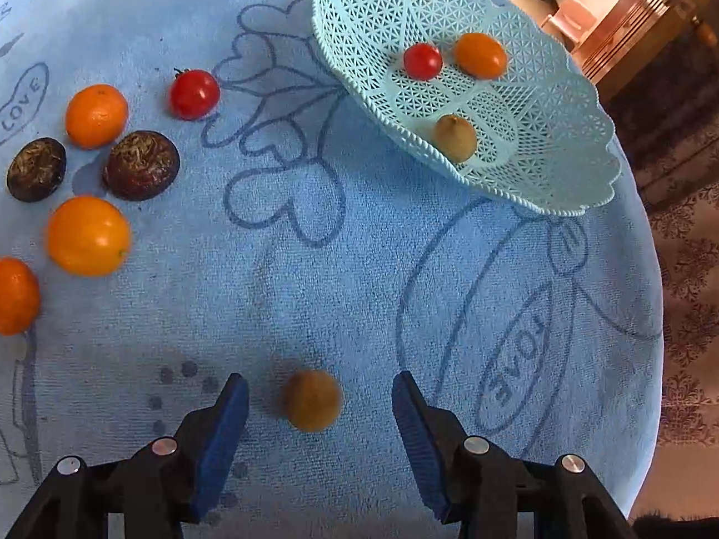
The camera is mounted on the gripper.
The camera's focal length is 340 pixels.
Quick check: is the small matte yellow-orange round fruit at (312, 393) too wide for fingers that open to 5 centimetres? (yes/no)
No
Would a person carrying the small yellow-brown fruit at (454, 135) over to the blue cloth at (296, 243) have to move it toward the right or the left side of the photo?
Left
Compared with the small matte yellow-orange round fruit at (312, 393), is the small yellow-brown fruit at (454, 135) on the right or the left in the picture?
Right
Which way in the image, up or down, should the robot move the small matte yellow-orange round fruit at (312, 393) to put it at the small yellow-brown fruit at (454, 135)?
Up
